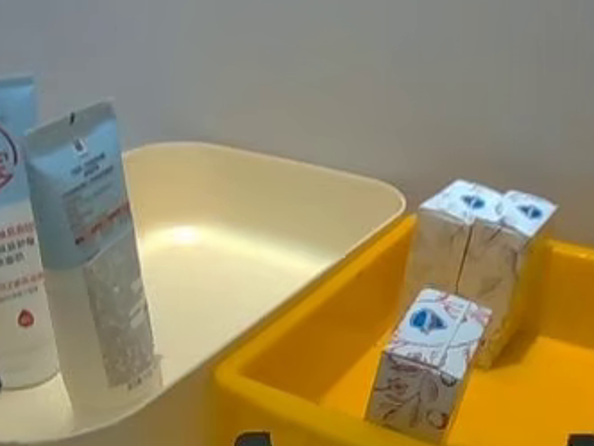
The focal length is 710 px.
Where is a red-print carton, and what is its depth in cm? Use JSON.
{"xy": [432, 350], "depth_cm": 29.1}
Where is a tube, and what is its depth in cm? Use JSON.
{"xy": [84, 226], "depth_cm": 32.2}
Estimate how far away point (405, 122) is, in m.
0.51
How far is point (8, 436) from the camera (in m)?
0.39
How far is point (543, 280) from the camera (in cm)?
47.8
